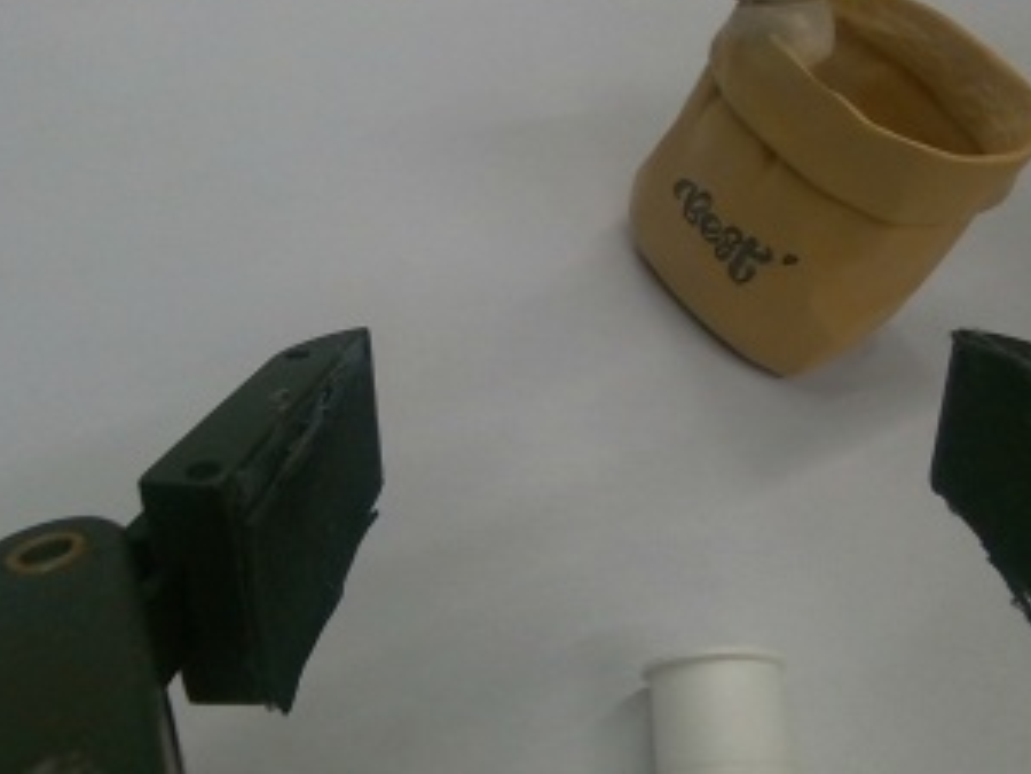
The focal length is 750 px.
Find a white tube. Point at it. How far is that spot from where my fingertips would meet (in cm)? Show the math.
Where the fingertips would meet: at (647, 374), depth ≈ 11.2 cm
White tube: at (713, 703), depth ≈ 12.7 cm
Forward = object depth − fingertip depth = 12.7 − 11.2 = 1.5 cm
Right of the fingertips ≈ 1.3 cm
Down from the fingertips ≈ 5.6 cm
Straight-line distance = √(forward² + right² + down²) = √(1.5² + 1.3² + 5.6²) = 5.9 cm
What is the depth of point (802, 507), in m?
0.184
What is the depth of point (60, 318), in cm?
16.8
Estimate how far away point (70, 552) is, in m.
0.061
